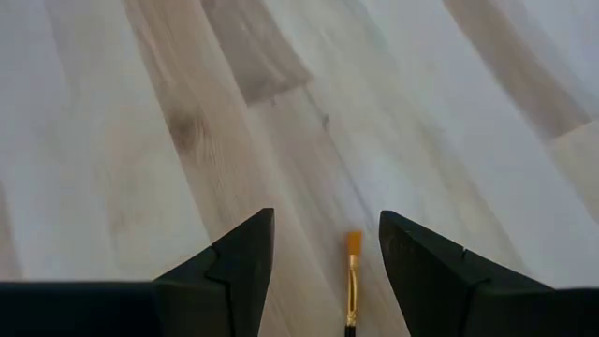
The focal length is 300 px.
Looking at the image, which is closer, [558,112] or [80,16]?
[558,112]

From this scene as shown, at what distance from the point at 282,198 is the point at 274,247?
0.079ft

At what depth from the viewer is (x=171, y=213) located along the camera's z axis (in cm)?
15.4

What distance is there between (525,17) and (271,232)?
0.648 feet

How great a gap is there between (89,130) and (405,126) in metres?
0.17

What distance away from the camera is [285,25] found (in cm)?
18.1

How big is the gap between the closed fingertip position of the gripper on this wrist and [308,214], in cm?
4.4

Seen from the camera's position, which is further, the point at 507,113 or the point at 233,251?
the point at 507,113

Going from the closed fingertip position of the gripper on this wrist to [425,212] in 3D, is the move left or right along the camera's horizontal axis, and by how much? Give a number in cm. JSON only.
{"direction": "right", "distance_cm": 5.2}

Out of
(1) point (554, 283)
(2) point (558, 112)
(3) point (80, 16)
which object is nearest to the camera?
(1) point (554, 283)

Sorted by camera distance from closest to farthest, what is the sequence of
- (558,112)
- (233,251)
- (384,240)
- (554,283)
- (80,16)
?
(233,251) → (384,240) → (554,283) → (558,112) → (80,16)

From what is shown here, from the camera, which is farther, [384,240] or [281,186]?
[281,186]

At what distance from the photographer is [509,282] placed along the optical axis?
0.191 ft

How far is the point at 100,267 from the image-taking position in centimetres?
14.8

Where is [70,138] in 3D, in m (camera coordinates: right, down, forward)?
(-0.126, -0.018, 0.166)

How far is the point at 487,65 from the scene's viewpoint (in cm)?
17.2

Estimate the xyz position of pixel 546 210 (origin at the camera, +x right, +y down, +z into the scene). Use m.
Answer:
(0.123, 0.020, 0.151)

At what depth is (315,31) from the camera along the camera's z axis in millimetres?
180

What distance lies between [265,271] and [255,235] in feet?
0.05

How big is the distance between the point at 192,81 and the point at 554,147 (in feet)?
0.66

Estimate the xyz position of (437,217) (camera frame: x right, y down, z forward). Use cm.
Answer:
(6.8, 2.4, 15.1)

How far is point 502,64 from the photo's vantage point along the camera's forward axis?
6.77 inches

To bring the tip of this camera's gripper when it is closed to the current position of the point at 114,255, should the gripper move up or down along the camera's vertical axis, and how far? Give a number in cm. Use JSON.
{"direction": "down", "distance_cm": 2.3}

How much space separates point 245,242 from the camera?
3.06 inches

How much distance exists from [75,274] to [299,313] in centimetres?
11.1

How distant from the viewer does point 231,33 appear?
7.11 inches

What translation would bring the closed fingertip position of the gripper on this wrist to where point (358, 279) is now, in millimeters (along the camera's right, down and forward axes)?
(17, 33, 36)
